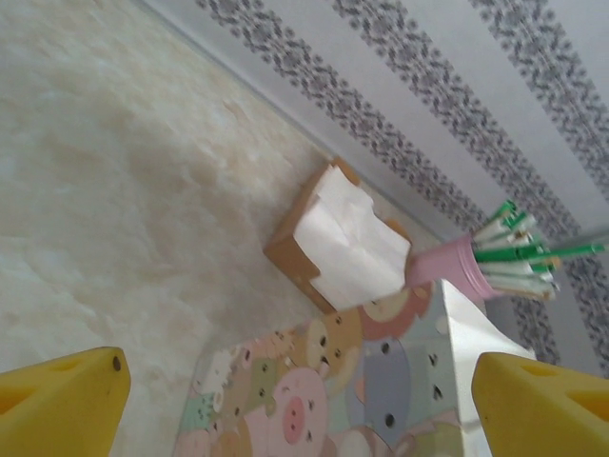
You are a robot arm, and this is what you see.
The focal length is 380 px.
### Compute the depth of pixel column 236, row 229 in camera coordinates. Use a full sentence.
Seen from the camera, pixel column 236, row 229 lies at a depth of 0.473 m.

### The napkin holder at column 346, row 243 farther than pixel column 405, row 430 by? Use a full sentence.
The depth of the napkin holder at column 346, row 243 exceeds that of pixel column 405, row 430 by 0.370 m.

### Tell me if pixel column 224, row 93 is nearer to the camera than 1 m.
yes

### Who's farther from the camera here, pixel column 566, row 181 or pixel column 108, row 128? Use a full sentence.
Between pixel column 566, row 181 and pixel column 108, row 128, the greater distance from the camera belongs to pixel column 566, row 181.

